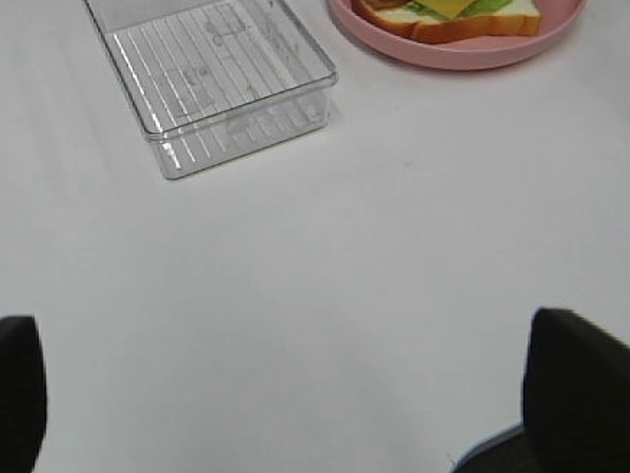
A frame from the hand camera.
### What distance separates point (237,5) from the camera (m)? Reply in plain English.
From where the picture was taken, point (237,5) is about 0.579 m away.

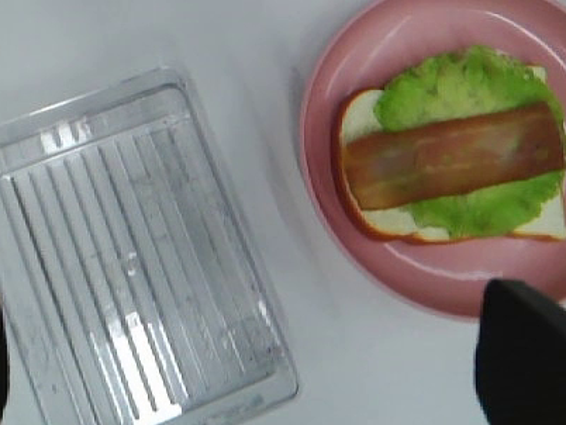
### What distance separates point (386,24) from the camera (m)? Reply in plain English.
From where the picture was taken, point (386,24) is about 0.431 m away.

